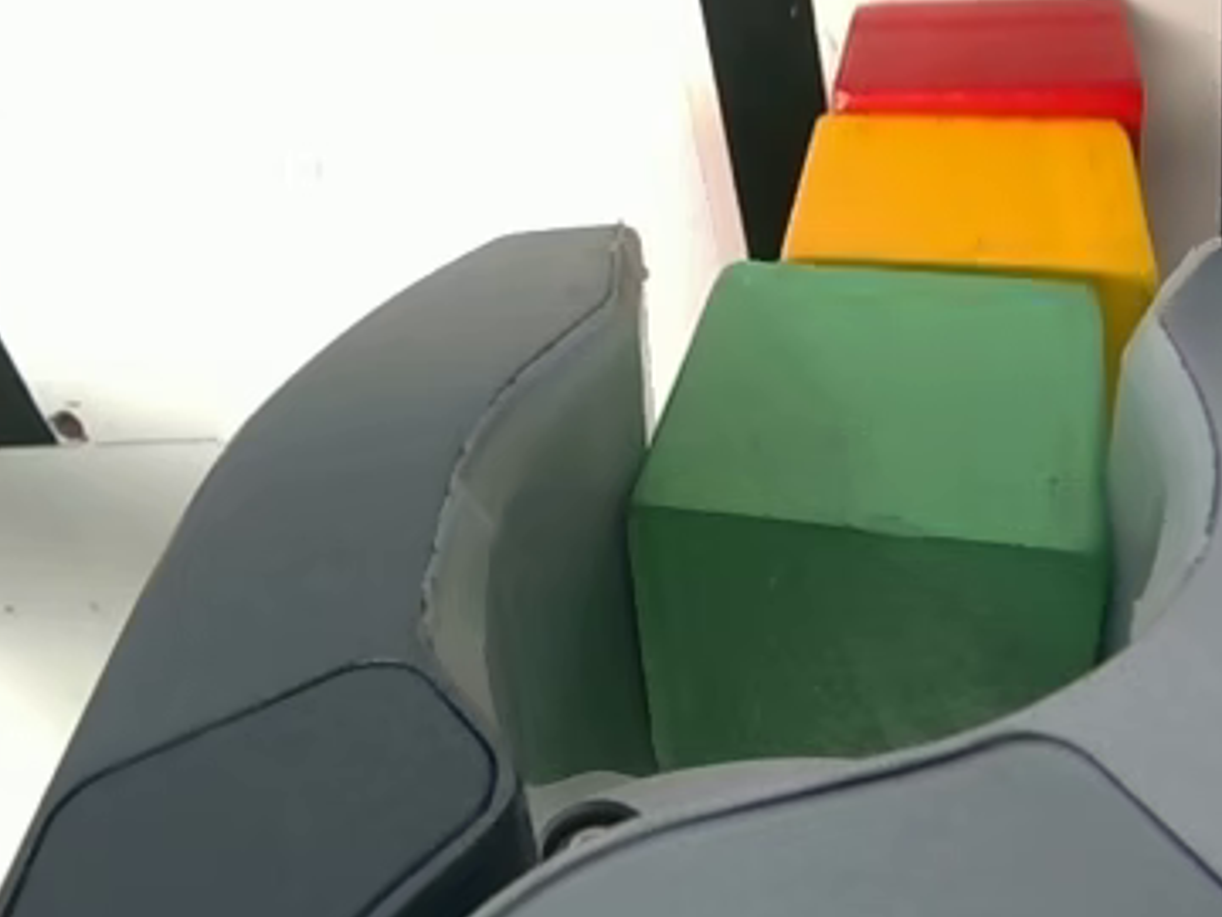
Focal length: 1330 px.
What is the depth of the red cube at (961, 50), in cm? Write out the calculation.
Physical span ≈ 4.2 cm
Edge pixels: (845, 39), (1139, 69)
Span in pixels = √((1139 - 845)² + (69 - 39)²) = 296 px
Distance = focal length × physical span / span in pixels = 1330 × 4.2 / 296 = 18.9 cm
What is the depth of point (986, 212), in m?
0.152
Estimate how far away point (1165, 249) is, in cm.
22.0
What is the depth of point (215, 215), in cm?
25.9
